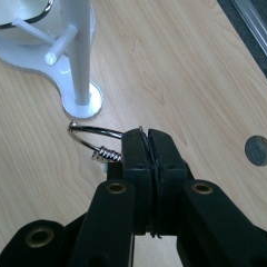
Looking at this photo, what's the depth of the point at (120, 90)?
369 mm
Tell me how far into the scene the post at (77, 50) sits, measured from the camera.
198 mm
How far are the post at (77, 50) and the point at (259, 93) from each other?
336 mm
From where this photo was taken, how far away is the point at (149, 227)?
87 mm
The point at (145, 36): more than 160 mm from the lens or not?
Yes
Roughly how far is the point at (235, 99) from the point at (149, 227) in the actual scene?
365 mm
